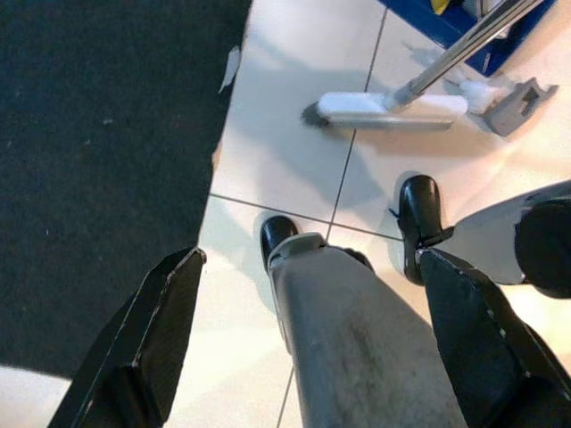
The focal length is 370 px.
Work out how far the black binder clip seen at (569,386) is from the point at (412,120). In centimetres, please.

I'd need a view that shows the black binder clip, and this one doesn't.

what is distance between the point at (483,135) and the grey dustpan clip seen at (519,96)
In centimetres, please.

~8.9 cm

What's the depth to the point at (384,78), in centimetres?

~61.7 cm

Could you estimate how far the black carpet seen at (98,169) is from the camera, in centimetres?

~61.4 cm

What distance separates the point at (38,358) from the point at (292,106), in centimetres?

~62.9 cm

